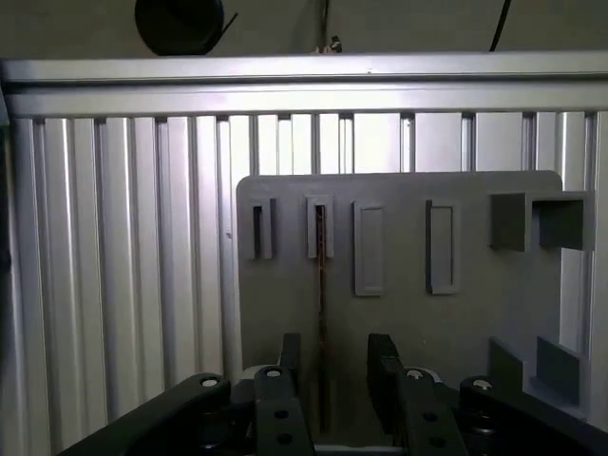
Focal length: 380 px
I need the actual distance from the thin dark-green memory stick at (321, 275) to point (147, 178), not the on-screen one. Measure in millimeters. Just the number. 129
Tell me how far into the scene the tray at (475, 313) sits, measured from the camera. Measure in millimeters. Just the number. 240
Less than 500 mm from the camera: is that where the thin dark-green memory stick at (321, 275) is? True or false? true
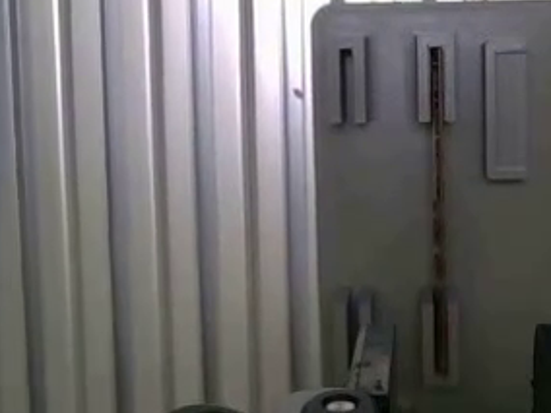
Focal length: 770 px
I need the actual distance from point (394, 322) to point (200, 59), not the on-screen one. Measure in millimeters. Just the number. 143
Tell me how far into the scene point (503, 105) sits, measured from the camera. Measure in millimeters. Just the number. 307
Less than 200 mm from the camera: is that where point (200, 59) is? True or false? false
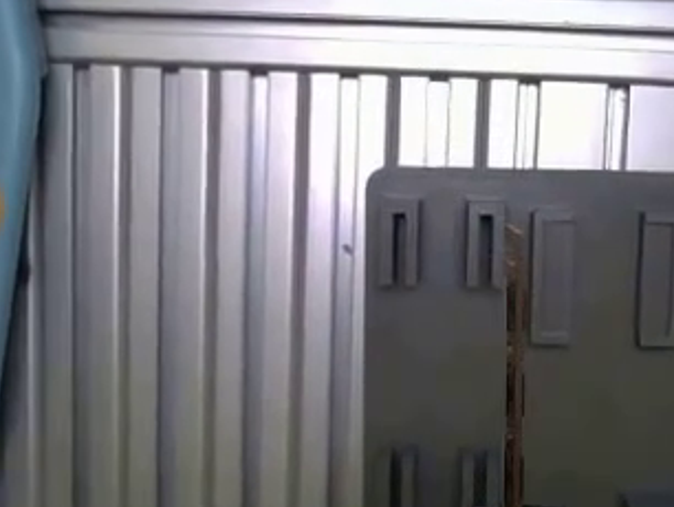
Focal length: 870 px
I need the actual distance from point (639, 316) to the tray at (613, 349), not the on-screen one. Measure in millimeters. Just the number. 20
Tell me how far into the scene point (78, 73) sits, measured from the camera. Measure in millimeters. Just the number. 405
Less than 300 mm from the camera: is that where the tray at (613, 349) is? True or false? false
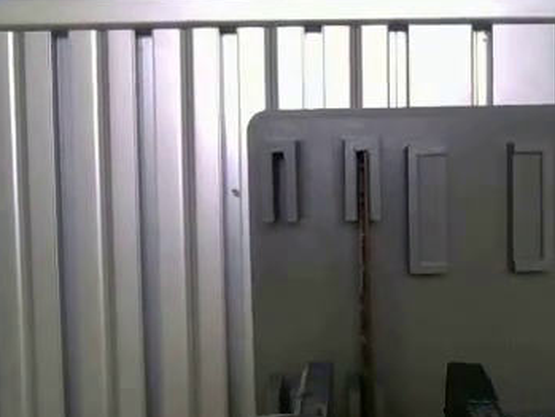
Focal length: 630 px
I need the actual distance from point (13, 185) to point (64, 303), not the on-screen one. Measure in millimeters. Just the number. 61
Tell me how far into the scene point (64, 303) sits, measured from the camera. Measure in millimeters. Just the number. 313
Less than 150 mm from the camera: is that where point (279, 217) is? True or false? false
